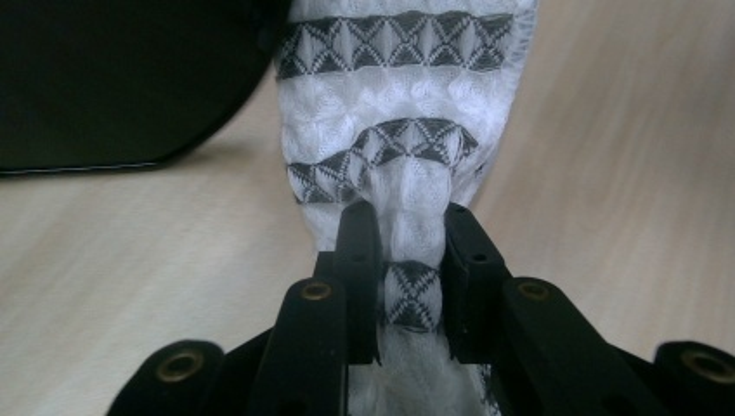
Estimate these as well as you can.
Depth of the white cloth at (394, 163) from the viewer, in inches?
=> 3.4 in
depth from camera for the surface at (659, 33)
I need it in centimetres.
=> 19.4 cm
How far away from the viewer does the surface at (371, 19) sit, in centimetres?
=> 8.4 cm
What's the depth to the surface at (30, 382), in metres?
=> 0.101 m
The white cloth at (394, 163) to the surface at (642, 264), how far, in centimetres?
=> 12.2 cm
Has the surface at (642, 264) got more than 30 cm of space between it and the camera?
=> no
